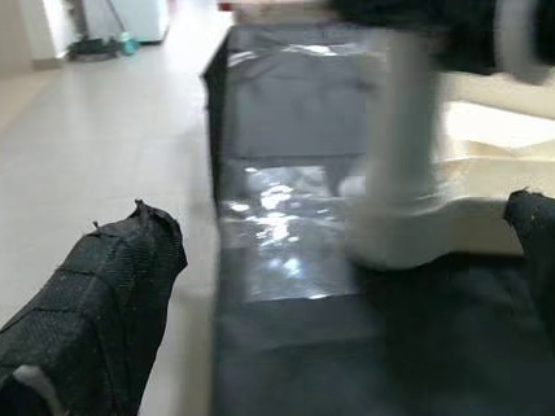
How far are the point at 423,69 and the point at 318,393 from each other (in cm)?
14.1

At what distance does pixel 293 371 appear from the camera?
22.0 centimetres

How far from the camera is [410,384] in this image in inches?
8.33

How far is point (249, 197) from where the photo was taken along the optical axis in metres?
0.35

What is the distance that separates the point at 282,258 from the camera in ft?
0.95

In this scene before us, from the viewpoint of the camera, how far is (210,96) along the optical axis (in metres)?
0.95

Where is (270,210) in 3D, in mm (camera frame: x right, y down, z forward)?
(-4, 1, 337)

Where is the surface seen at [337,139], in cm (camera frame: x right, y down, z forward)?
(5.1, -5.8, 43.4)

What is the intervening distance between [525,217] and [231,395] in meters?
0.15

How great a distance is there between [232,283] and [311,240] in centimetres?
5.6

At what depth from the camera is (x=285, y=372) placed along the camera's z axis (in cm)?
22.0

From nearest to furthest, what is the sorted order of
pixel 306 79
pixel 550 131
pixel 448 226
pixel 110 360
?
pixel 110 360, pixel 448 226, pixel 550 131, pixel 306 79

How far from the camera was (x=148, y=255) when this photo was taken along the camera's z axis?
0.09 m

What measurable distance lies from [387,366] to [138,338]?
16.0 centimetres

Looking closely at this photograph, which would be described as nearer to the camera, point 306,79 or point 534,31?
point 534,31

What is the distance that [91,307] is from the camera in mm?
71

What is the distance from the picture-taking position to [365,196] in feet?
0.88

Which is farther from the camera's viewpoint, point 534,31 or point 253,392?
point 253,392

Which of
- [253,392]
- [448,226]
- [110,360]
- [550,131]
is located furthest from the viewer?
[550,131]

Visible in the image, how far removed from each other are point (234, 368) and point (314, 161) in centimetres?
20.7

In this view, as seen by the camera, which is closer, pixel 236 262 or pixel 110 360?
pixel 110 360

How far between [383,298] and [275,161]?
17.3 centimetres

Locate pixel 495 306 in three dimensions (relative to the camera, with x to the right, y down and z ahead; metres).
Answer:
(0.105, 0.047, 0.248)
